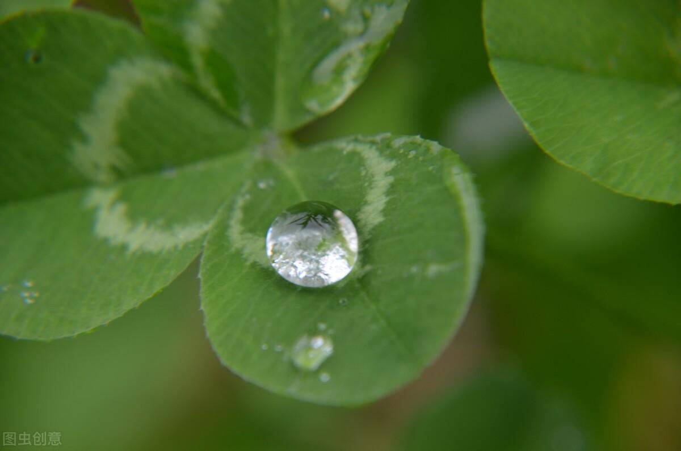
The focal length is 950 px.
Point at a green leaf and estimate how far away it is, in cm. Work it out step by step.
Pixel: (372, 294)
Edge pixels: (221, 359), (470, 180)
Size in pixels = sqrt((470 - 221)**2 + (359 - 180)**2) = 307 px
Actual size ~ 1.6 cm
Distance from the camera = focal length * actual size / size in pixels = 950 * 1.6 / 307 = 5.0 cm
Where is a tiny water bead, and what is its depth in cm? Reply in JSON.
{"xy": [312, 244], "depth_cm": 5.2}
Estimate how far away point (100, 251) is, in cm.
5.9
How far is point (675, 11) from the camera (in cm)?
5.9
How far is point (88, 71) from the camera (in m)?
0.062
